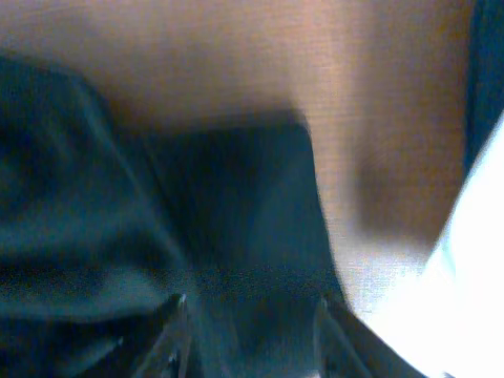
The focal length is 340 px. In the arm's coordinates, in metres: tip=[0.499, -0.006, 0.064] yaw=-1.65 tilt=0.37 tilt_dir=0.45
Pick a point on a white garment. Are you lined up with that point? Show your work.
White garment: pixel (488, 319)
Going straight down, the gripper lands at: (279, 245)
Offset right in the image ≈ 0.068 m
Offset up in the image ≈ -0.004 m
Image right, in the arm's axes = (cos(yaw), sin(yaw)) = (cos(-1.65), sin(-1.65)) = (-0.079, -0.997)
Image up, in the arm's axes = (-sin(yaw), cos(yaw)) = (0.997, -0.079)
Move = offset right * image right + offset up * image up = 0.068 * (-0.079, -0.997) + (-0.004) * (0.997, -0.079) = (-0.009, -0.067) m
Target = tip + move = (0.499, -0.006) + (-0.009, -0.067) = (0.490, -0.073) m
Length of the move = sqrt((-0.009)^2 + (-0.067)^2) = 0.068 m
Lined up (within 0.02 m)? 0.068 >= 0.02, so no
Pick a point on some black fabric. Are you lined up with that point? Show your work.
Black fabric: pixel (87, 219)
Going straight down, the gripper lands at: (279, 245)
Offset right in the image ≈ -0.103 m
Offset up in the image ≈ 0.008 m
Image right, in the arm's axes = (cos(yaw), sin(yaw)) = (cos(-1.65), sin(-1.65)) = (-0.079, -0.997)
Image up, in the arm's axes = (-sin(yaw), cos(yaw)) = (0.997, -0.079)
Move = offset right * image right + offset up * image up = -0.103 * (-0.079, -0.997) + 0.008 * (0.997, -0.079) = (0.016, 0.102) m
Target = tip + move = (0.499, -0.006) + (0.016, 0.102) = (0.515, 0.096) m
Length of the move = sqrt(0.016^2 + 0.102^2) = 0.103 m
Lined up (within 0.02 m)? 0.103 >= 0.02, so no
